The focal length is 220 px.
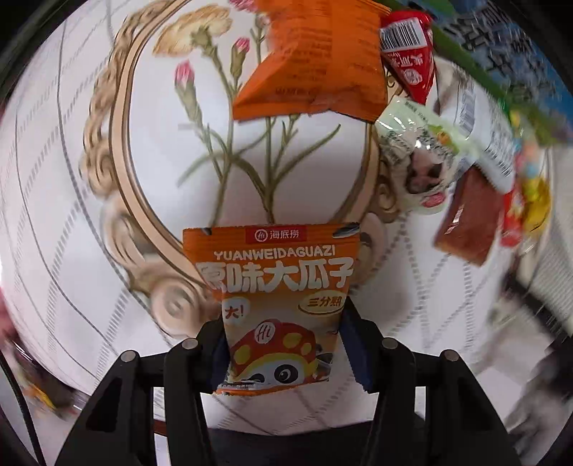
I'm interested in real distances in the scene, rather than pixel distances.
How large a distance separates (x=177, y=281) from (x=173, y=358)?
1.84 inches

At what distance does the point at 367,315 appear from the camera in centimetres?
12.1

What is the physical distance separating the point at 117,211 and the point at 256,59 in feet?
0.34

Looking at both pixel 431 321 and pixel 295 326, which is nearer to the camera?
pixel 295 326

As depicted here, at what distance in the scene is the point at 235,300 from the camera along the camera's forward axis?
3.30 inches

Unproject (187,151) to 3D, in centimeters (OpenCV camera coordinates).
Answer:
(-4.6, -4.2, 8.6)

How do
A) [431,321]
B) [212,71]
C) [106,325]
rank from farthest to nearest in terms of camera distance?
[431,321] → [106,325] → [212,71]

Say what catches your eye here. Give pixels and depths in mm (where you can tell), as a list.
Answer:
- orange sunflower-seed packet [275,272]: 83 mm
- brown bar [469,218]: 116 mm
- pale green packet [425,150]
- white checked cover [72,179]
- big orange bag [314,60]
- red triangular packet [411,64]

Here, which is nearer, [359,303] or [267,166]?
[267,166]

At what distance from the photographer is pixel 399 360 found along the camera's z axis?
63mm

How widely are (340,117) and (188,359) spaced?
0.416ft

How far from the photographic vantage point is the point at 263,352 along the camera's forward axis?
8.9cm

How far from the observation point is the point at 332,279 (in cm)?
8.8

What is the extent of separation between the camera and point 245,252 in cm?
8.0

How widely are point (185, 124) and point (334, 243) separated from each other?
0.09m

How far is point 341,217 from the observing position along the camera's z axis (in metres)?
0.11

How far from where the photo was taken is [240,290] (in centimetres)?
8.3

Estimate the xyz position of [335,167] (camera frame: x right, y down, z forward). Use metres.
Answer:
(0.023, -0.036, 0.101)
